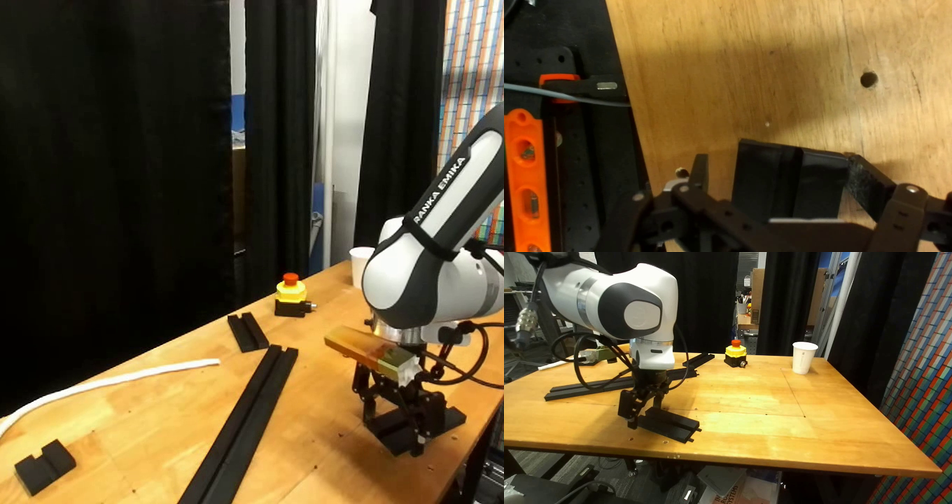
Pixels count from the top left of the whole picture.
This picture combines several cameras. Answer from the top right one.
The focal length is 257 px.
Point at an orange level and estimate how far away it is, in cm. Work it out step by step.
Position in the image: (526, 182)
Edges: (508, 182), (546, 179)
Apparent span = sqrt((546 - 508)**2 + (182 - 179)**2) = 38 px
Real span ~ 3.8 cm
Depth = focal length * real span / apparent span = 257 * 3.8 / 38 = 25.7 cm
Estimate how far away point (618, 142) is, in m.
0.270
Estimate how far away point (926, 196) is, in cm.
11.1
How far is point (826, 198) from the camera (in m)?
0.151
